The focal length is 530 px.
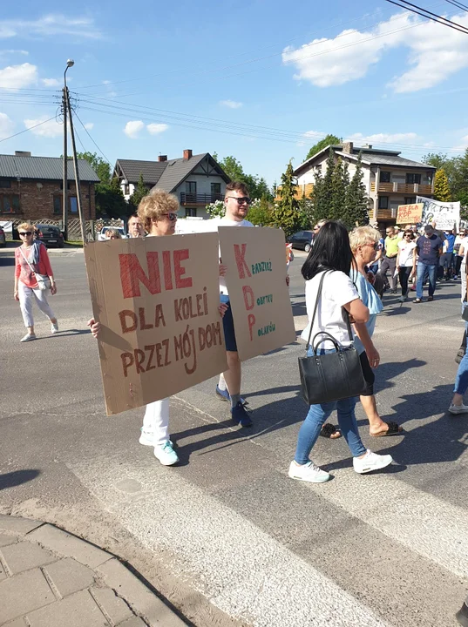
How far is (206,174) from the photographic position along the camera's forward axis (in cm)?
6022

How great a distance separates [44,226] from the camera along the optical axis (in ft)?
113

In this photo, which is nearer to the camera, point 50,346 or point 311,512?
point 311,512

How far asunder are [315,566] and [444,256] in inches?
648

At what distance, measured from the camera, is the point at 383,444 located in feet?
14.1

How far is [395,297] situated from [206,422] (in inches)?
389

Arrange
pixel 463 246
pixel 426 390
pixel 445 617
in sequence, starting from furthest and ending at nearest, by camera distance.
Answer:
pixel 463 246
pixel 426 390
pixel 445 617

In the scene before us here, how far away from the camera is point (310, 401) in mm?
3270

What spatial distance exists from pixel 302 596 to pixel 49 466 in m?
2.16

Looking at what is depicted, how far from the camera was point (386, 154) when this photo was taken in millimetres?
63844

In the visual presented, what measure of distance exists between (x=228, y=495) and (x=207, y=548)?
0.58 meters

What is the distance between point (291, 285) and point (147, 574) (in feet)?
43.9

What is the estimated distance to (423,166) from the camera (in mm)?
58969

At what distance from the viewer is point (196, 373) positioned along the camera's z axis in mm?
4055

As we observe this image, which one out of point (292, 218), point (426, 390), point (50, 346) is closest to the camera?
point (426, 390)

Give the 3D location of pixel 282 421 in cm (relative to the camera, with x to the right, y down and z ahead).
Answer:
(44, 97, 477)

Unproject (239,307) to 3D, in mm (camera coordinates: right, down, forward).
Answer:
(43, -46, 4363)

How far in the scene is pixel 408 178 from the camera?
5903cm

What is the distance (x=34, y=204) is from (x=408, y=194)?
128ft

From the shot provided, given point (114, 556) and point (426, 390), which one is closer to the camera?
point (114, 556)

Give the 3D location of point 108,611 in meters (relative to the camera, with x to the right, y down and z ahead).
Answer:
(-0.56, 1.33, 2.37)

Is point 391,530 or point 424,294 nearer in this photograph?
point 391,530

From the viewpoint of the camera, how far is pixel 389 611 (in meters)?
2.42
